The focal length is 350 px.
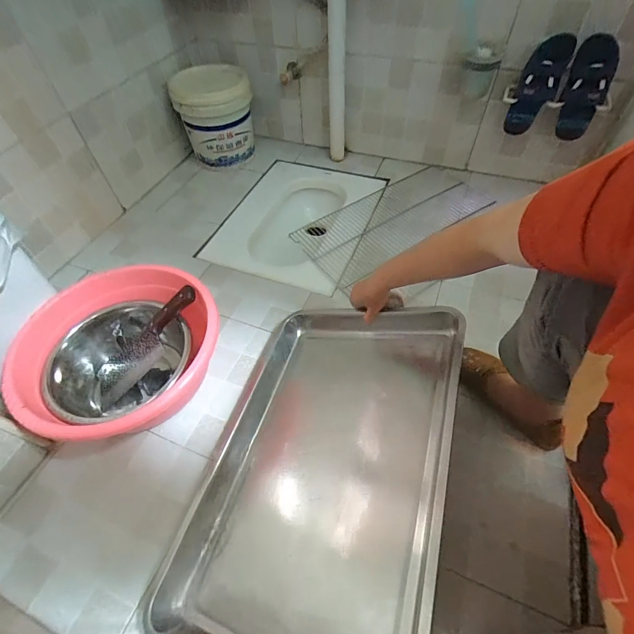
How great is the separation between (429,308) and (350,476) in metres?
0.336

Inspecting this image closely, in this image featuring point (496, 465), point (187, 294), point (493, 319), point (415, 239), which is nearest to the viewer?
point (496, 465)

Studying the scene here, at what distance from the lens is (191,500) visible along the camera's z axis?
61.5 cm

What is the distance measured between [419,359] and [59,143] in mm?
971

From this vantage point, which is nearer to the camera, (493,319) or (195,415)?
(195,415)

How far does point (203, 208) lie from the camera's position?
1.186 meters

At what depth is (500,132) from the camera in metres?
1.073

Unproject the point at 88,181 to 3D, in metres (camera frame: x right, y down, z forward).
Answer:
(-0.628, -0.373, 0.963)

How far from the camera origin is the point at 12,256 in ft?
2.038

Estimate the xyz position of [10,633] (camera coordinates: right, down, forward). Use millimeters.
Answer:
(-398, 411, 455)

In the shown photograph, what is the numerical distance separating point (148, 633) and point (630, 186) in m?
0.714

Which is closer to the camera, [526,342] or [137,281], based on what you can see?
[526,342]

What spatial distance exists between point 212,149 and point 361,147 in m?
0.535

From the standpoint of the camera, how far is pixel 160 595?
50.9 cm

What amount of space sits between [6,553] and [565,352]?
861mm

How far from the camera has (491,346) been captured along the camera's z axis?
0.803 metres

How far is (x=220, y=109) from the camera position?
1.086 meters

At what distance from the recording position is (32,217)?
83.3 centimetres

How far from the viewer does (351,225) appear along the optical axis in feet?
3.481

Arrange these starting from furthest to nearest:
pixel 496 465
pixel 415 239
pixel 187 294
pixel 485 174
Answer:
pixel 485 174 > pixel 415 239 > pixel 187 294 > pixel 496 465

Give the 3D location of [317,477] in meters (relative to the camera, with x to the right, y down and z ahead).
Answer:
(0.000, 0.286, 0.624)

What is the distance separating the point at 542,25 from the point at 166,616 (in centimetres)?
145.2

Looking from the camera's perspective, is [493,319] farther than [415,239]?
No
